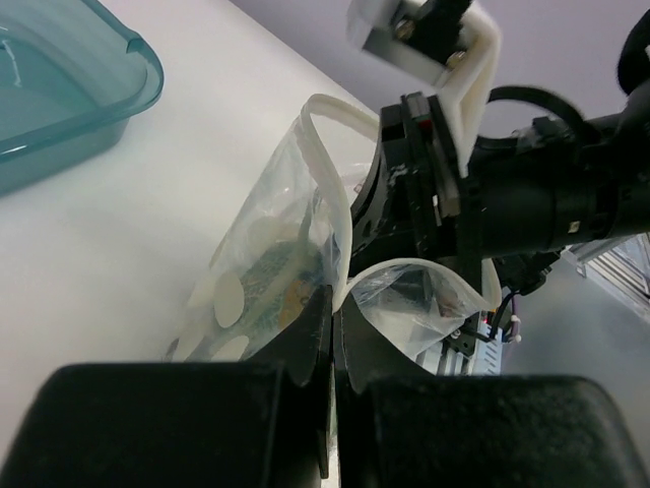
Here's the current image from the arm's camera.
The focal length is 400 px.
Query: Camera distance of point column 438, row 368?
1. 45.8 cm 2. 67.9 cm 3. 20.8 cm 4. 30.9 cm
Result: 1
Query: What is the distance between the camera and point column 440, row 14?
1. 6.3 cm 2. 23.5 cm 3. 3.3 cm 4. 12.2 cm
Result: 4
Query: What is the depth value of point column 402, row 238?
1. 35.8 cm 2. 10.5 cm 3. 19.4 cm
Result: 3
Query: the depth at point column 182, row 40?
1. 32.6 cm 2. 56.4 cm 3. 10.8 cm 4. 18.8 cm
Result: 2
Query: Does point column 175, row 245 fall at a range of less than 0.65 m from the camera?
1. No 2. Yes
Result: 2
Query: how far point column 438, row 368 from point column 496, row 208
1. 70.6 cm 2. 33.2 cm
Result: 2
